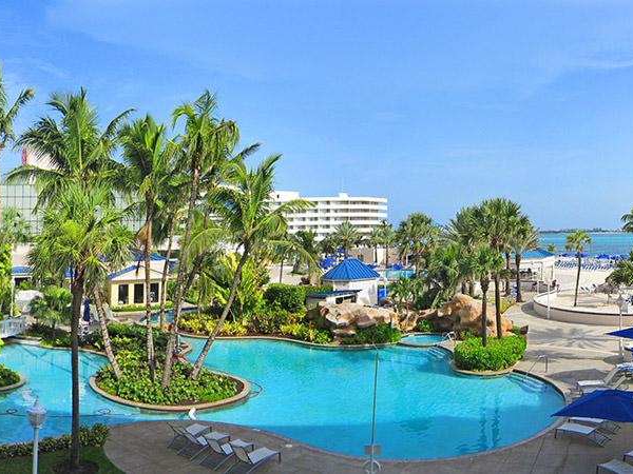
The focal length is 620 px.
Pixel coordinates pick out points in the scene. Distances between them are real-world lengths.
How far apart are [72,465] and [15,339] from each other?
19056 millimetres

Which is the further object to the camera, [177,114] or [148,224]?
[148,224]

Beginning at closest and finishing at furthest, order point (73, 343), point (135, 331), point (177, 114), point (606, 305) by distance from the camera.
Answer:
1. point (73, 343)
2. point (177, 114)
3. point (135, 331)
4. point (606, 305)

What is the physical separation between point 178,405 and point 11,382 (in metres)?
7.08

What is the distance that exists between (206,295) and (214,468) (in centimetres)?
2062

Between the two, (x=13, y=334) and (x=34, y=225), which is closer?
(x=13, y=334)

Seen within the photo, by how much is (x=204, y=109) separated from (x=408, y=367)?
47.4ft

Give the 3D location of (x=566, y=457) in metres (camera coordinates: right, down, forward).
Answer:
(5.95, 5.30, 15.20)

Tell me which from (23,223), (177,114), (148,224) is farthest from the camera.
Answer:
(23,223)

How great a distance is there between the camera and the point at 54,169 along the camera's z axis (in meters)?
25.5

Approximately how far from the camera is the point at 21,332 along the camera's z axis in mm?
30374

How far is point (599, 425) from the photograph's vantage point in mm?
16775

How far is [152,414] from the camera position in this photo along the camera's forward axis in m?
19.1

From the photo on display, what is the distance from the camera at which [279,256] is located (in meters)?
39.8

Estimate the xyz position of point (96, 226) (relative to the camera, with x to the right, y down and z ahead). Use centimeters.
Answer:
(-556, -25, 1532)

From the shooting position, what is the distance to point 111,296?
43080 mm

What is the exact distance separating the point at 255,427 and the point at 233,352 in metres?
11.5

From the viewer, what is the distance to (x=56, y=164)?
84.5 ft

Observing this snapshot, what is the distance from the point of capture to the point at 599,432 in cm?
1657

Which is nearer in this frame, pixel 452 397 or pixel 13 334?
pixel 452 397

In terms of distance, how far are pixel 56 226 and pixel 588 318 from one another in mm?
31707

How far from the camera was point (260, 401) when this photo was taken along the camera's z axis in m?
21.3

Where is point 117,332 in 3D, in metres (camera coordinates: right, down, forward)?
(-9.65, 4.61, 29.42)
